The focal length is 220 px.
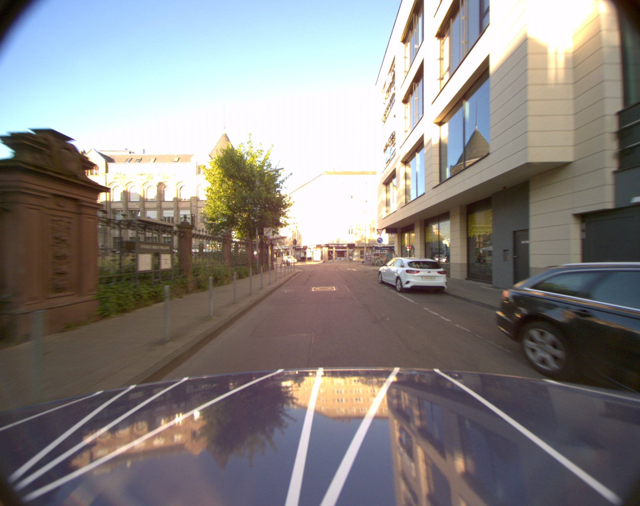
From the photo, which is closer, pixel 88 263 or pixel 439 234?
pixel 88 263

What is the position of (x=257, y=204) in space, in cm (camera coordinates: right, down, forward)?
(-390, -308, 1367)

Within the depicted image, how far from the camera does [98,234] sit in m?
4.91

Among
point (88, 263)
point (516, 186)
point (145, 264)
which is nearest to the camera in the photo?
point (88, 263)

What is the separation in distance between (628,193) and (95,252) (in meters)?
12.0

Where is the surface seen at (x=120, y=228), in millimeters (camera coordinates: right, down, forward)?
(-4860, -659, 5427)

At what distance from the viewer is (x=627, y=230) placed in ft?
17.3

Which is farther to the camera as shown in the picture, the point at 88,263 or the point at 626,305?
the point at 88,263

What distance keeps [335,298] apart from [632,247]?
7.59 metres

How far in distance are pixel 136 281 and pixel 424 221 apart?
53.9ft

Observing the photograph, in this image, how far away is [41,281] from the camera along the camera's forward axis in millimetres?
3899

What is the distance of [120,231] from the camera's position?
17.9 ft

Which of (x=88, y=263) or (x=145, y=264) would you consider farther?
(x=145, y=264)

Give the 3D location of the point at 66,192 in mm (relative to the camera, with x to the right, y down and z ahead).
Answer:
(-4710, -1158, 4153)

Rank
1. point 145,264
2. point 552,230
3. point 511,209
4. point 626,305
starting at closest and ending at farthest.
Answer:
1. point 626,305
2. point 145,264
3. point 552,230
4. point 511,209

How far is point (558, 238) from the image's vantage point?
653cm

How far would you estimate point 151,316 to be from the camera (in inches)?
223

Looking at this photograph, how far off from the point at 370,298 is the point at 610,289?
6.25 metres

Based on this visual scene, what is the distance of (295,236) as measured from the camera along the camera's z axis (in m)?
56.6

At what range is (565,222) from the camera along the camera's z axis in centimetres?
638

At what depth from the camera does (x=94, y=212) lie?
15.3 feet

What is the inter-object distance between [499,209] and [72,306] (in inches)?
516

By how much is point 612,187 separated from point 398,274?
597 cm
